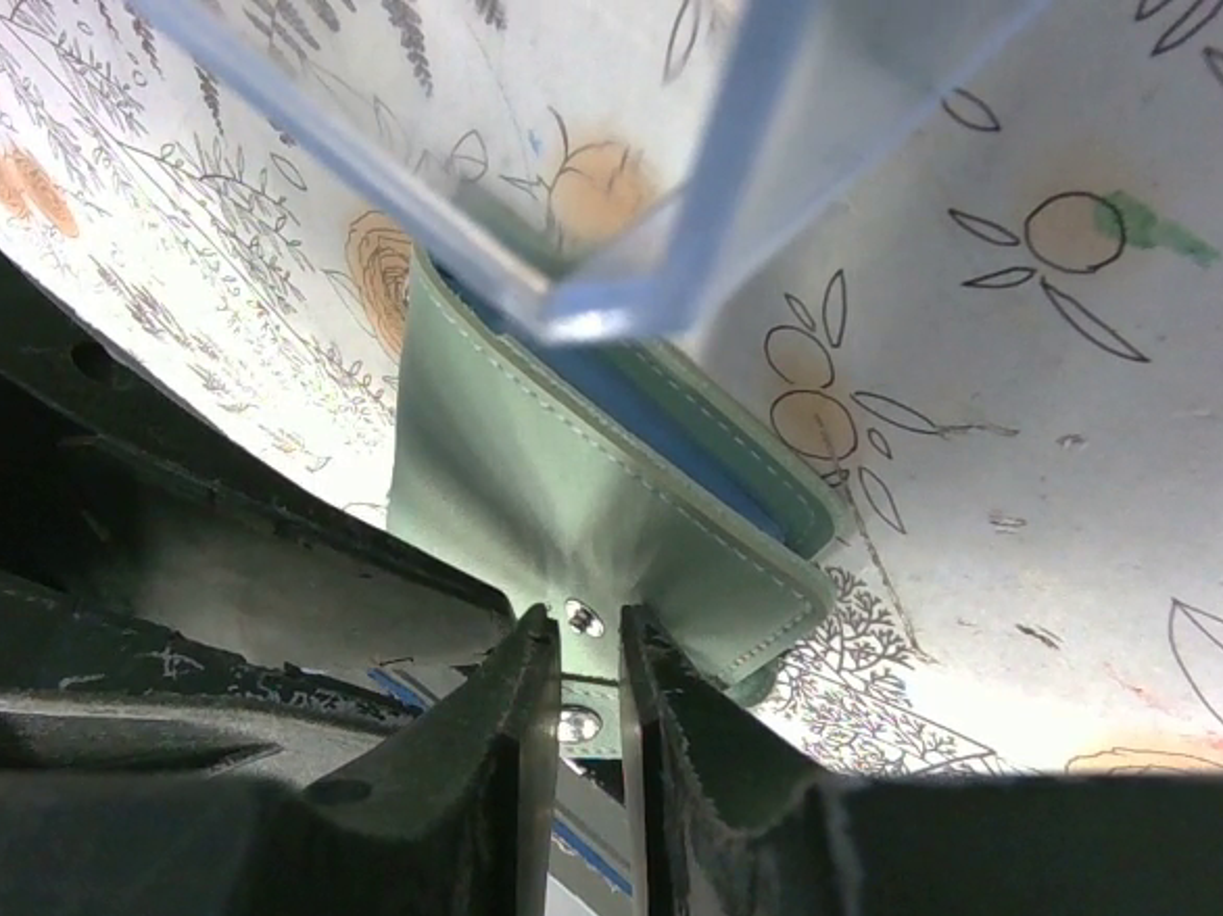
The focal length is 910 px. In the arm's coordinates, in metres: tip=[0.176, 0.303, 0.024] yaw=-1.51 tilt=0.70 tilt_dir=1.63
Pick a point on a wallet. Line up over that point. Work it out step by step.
Wallet: pixel (600, 489)
Spot straight below the gripper: (601, 608)
Error right in the picture ≈ -0.002 m
Error up in the picture ≈ 0.026 m
Picture right, in the arm's axes = (cos(yaw), sin(yaw)) = (cos(-1.51), sin(-1.51)) = (0.061, -0.998)
Picture up, in the arm's axes = (-sin(yaw), cos(yaw)) = (0.998, 0.061)
Move = error right * picture right + error up * picture up = -0.002 * (0.061, -0.998) + 0.026 * (0.998, 0.061) = (0.026, 0.004) m
New position = tip + move = (0.176, 0.303) + (0.026, 0.004) = (0.202, 0.307) m
Length of the move = sqrt(0.026^2 + 0.004^2) = 0.026 m
Already lined up (within 0.02 m)? 0.026 >= 0.02, so no
